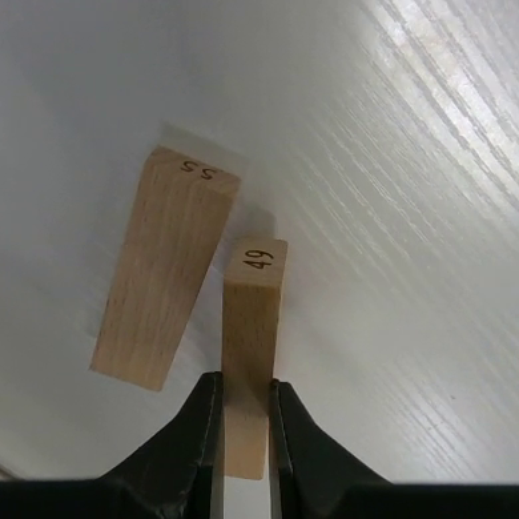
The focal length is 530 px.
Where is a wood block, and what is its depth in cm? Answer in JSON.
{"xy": [184, 196], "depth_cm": 13.4}
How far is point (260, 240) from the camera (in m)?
0.149
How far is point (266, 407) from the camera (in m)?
0.146
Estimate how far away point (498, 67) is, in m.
0.124
